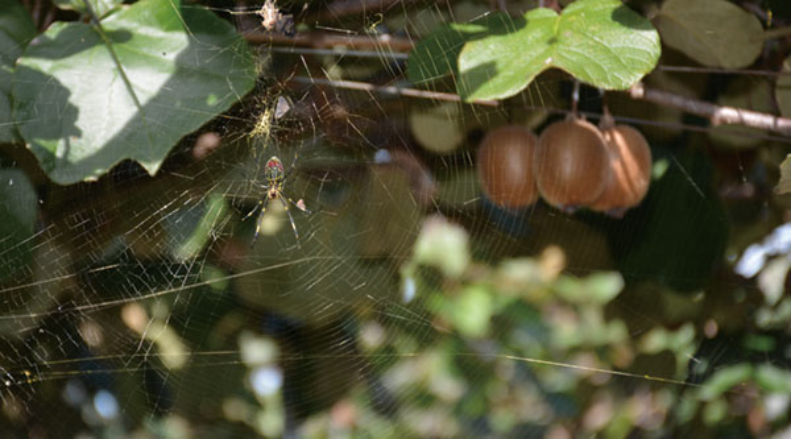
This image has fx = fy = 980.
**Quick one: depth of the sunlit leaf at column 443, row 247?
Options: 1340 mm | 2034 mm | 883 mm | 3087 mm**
883 mm

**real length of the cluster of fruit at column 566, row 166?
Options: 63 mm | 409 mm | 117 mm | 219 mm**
117 mm

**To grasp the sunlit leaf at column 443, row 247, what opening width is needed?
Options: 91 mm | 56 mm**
56 mm

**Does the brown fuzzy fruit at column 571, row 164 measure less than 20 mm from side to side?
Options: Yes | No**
No

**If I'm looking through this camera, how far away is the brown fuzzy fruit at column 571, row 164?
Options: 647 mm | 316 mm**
647 mm

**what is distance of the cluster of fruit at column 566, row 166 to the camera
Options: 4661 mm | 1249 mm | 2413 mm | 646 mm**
646 mm

